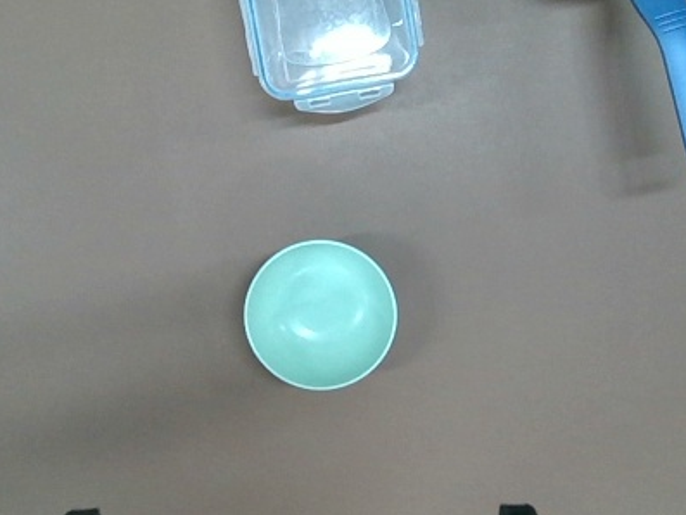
Q: The blue bowl — how wide is it in reality (centimeters)? Just the number.
A: 14
